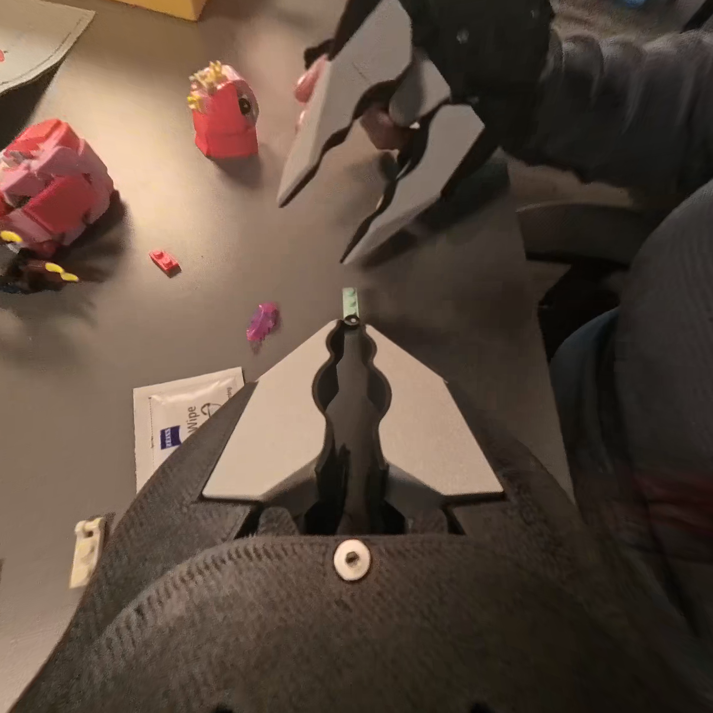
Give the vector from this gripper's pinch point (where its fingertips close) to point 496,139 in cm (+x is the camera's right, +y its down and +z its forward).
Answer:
(7.6, -10.3, 1.1)

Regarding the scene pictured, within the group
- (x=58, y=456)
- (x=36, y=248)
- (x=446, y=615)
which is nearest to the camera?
(x=446, y=615)

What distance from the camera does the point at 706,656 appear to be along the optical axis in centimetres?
16.2

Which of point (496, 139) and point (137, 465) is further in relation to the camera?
point (496, 139)

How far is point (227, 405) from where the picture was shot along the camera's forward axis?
0.086 meters

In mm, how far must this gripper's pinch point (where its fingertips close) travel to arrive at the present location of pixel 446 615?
121

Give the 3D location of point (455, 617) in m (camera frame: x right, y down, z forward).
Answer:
(0.014, 0.038, 0.044)

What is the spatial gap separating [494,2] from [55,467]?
0.953 feet

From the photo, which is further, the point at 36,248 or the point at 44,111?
the point at 44,111

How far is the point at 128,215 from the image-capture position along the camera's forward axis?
0.605ft

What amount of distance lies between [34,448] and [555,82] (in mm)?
378

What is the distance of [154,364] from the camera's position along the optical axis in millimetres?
153

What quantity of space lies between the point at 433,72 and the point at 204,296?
172mm

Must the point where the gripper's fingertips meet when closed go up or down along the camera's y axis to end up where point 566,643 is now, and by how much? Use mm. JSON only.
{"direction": "down", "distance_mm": 55}

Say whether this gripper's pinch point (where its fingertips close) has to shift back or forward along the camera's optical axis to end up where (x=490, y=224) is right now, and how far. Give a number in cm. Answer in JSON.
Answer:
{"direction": "forward", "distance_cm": 8.6}

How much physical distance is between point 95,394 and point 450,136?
220mm

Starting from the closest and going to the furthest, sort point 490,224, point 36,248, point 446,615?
point 446,615 < point 36,248 < point 490,224

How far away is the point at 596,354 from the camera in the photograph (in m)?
0.252

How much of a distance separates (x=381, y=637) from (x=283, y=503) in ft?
0.100

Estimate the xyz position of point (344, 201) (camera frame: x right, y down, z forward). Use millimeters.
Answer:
(-9, -114, 221)

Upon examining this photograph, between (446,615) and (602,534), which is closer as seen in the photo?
(446,615)

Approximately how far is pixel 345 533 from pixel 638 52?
1.253 ft

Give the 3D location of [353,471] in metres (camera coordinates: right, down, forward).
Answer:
(-0.001, 0.057, 0.149)

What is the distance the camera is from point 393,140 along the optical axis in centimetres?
20.6

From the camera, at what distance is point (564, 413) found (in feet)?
0.837

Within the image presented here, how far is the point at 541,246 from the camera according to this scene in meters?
0.347

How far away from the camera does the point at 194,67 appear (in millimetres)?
251
